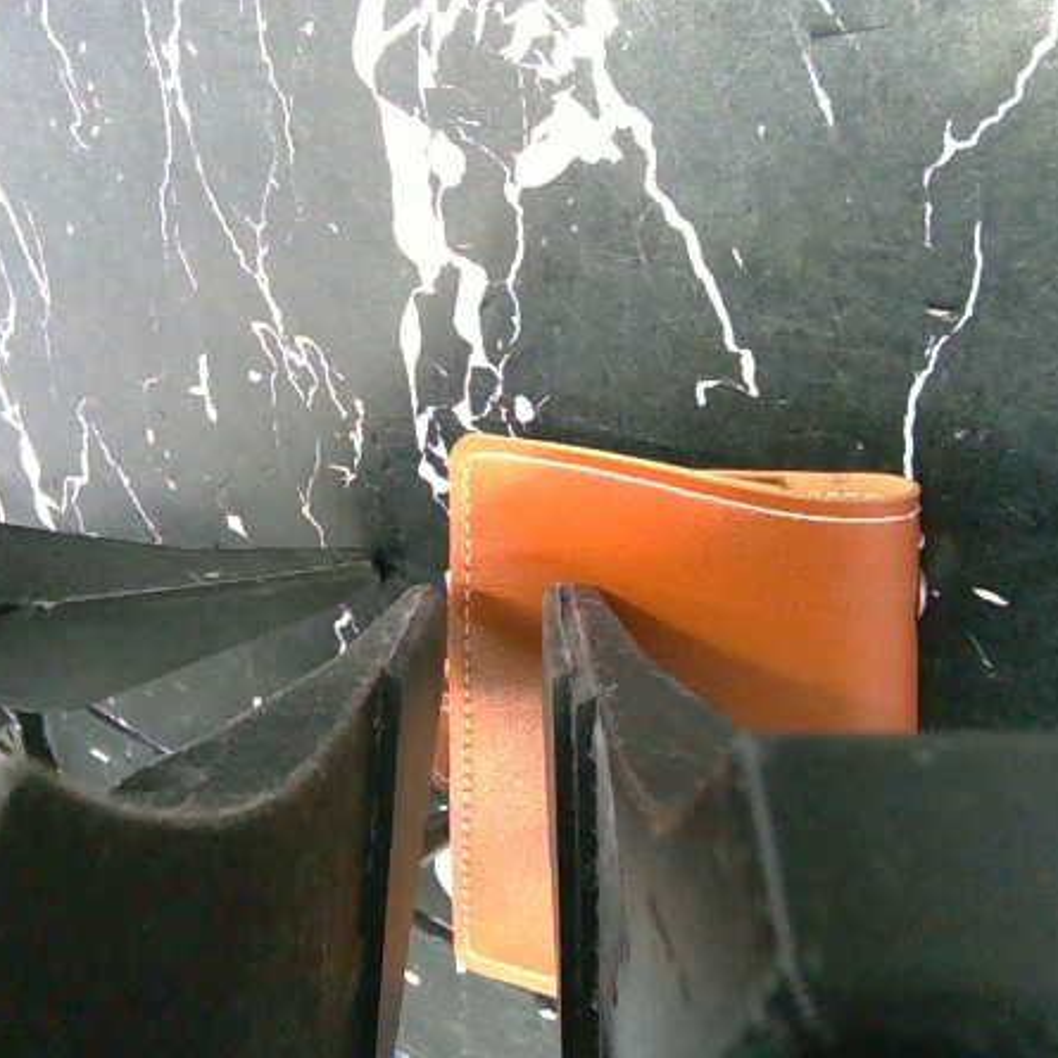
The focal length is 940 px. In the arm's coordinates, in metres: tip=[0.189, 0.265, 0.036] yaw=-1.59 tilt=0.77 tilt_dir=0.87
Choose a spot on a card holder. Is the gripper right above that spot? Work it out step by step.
Card holder: pixel (733, 607)
Where the gripper would land: (505, 593)
Gap right in the image ~ 0.037 m
Gap up in the image ~ 0.009 m
Image right, in the arm's axes = (cos(yaw), sin(yaw)) = (cos(-1.59), sin(-1.59)) = (-0.019, -1.000)
Image up, in the arm's axes = (-sin(yaw), cos(yaw)) = (1.000, -0.019)
Move = gap right * image right + gap up * image up = 0.037 * (-0.019, -1.000) + 0.009 * (1.000, -0.019) = (0.008, -0.037) m
New position = tip + move = (0.189, 0.265) + (0.008, -0.037) = (0.197, 0.228) m
Distance to move = sqrt(0.008**2 + (-0.037)**2) = 0.038 m
Lined up (within 0.02 m)? 0.038 >= 0.02, so no
